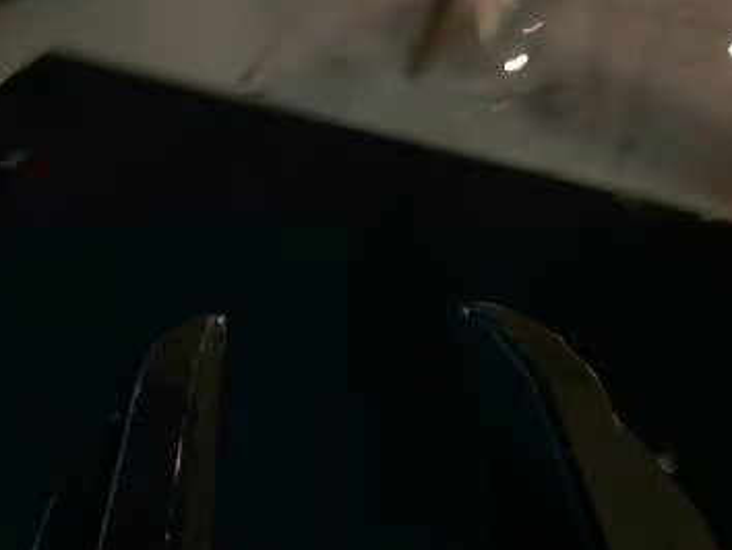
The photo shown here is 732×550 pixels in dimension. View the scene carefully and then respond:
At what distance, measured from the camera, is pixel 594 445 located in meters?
0.081

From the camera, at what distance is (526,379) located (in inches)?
3.54

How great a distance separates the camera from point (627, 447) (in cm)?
8.2

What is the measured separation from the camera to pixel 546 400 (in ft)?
0.281

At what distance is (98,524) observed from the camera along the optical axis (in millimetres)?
72

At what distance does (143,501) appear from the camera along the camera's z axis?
2.88 inches
